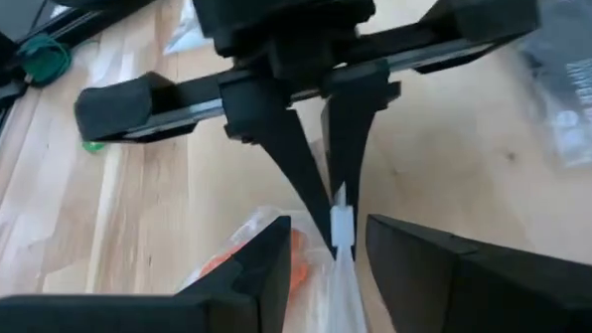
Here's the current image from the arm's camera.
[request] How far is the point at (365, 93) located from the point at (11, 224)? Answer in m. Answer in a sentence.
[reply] A straight line from the point at (365, 93) to the point at (11, 224) would be 0.347 metres long.
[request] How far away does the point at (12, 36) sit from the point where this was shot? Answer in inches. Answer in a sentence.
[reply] Measured from the camera, the point at (12, 36) is 19.9 inches away.
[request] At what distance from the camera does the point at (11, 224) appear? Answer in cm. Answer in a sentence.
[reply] The distance between the lens and the point at (11, 224) is 29.8 centimetres.
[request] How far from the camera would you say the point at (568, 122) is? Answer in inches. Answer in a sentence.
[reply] In this image, the depth of the point at (568, 122) is roughly 6.2 inches.
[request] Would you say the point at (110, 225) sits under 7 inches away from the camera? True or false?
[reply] False.
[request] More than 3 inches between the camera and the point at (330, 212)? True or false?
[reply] True.
